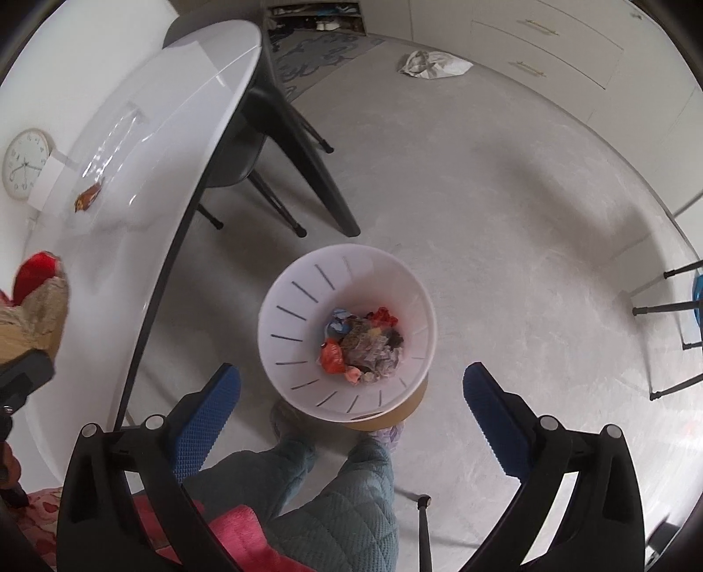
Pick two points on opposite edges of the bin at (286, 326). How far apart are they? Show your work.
Actual span ≈ 25.5 cm
Edges: (321, 420), (372, 247)
Span in pixels = √((372 - 321)² + (420 - 247)²) = 180 px
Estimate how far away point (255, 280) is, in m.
1.002
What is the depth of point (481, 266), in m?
0.852
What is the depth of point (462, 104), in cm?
102.0
